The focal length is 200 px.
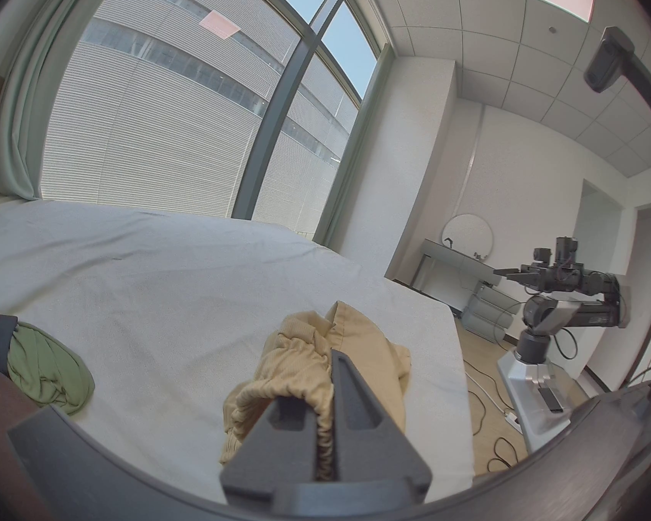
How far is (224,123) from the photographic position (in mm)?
1037

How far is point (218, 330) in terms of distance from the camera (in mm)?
331

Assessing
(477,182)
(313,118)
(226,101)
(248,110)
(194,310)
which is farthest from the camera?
(477,182)

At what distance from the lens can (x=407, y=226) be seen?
2004mm

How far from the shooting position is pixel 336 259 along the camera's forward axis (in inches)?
47.23

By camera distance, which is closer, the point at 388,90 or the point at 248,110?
the point at 248,110

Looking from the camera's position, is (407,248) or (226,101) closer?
(226,101)

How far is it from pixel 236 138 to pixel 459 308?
10.024 ft

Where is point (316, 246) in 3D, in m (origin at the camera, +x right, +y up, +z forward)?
(-0.063, 0.092, 1.339)

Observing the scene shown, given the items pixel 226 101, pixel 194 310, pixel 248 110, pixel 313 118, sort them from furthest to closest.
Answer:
pixel 313 118 > pixel 248 110 > pixel 226 101 > pixel 194 310

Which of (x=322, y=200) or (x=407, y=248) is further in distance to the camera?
(x=407, y=248)

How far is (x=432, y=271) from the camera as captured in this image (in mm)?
2421

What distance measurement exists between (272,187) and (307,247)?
0.67 m

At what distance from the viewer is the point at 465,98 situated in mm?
1896

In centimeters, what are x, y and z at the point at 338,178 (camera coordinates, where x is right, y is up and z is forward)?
(14.0, 86.2, 199.1)

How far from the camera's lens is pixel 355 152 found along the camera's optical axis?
1962 mm

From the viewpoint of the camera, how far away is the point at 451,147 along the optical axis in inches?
82.80

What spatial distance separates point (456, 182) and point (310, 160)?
1872mm

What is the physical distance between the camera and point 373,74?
1.73m

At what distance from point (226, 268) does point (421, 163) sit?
2065 millimetres

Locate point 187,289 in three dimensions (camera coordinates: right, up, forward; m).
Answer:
(-0.317, -0.071, 0.397)

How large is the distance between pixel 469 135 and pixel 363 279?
103.19 inches

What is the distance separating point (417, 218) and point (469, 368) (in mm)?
1738
